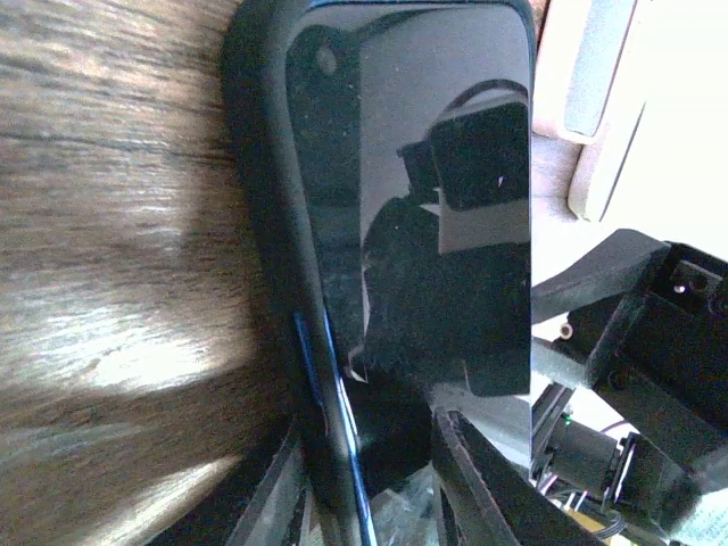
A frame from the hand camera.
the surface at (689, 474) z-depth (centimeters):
9.0
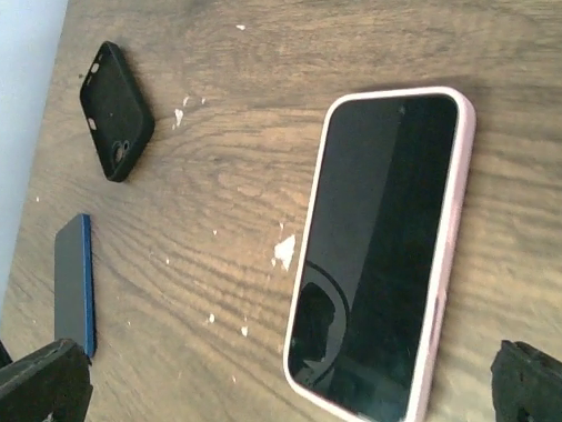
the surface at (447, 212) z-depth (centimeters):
17.4
